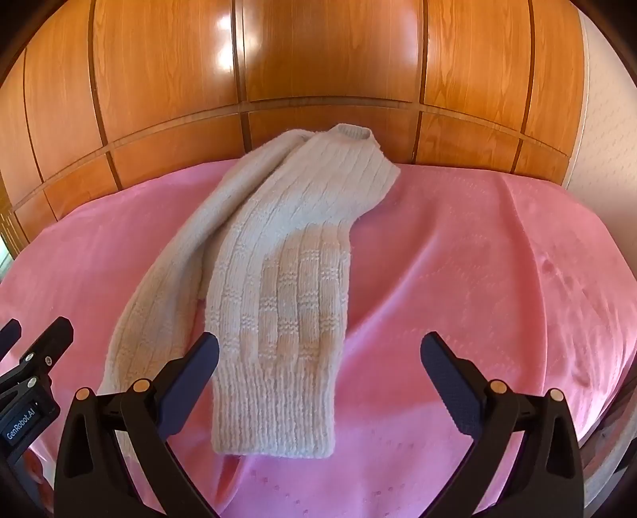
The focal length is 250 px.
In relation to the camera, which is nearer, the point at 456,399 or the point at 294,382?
the point at 456,399

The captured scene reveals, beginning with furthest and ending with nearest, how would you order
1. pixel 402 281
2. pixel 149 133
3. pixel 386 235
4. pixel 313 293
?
pixel 149 133
pixel 386 235
pixel 402 281
pixel 313 293

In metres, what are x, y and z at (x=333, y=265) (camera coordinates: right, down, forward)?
(0.013, -0.002, 0.199)

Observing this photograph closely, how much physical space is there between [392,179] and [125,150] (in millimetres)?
594

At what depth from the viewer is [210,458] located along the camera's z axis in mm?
111

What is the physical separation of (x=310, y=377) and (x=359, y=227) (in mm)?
188

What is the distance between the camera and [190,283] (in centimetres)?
20.7

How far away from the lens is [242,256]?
7.48 inches

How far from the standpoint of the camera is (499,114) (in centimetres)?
39.6

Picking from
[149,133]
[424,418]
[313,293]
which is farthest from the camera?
[149,133]

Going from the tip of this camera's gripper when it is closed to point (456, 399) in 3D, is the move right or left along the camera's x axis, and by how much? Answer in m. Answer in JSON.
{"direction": "right", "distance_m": 0.048}

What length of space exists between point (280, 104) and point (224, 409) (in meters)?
0.498

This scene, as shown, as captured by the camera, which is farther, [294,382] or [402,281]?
[402,281]

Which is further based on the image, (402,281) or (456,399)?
(402,281)

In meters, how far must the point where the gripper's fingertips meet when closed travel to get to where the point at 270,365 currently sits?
0.052

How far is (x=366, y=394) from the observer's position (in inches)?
5.82

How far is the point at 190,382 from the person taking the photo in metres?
0.075

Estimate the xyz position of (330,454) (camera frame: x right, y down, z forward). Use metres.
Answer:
(0.008, 0.112, 0.116)

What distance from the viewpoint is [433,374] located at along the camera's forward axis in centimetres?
8.7

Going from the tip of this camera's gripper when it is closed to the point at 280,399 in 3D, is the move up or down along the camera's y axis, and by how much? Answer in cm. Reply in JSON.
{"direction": "down", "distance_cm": 4.9}

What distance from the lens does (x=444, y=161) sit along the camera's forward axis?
497 mm

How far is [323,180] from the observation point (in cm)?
26.5

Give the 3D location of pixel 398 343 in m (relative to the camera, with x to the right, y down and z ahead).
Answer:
(0.062, 0.058, 0.174)

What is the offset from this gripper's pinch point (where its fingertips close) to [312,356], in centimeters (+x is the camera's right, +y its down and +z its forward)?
(-0.4, 2.5, 3.2)

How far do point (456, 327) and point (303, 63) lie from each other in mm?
493

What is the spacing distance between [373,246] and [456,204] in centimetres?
18.6

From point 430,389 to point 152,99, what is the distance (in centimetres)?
65.1
